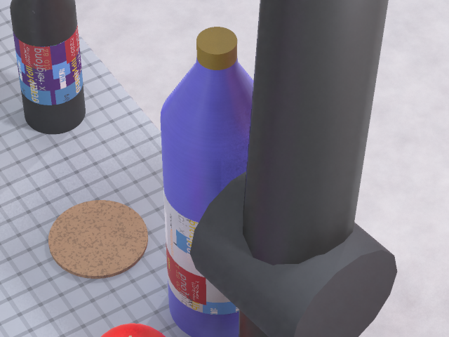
**Question:** What width must the gripper clear to close on the coaster? Round it.
**Answer:** Around 0.1 m, I'd say.

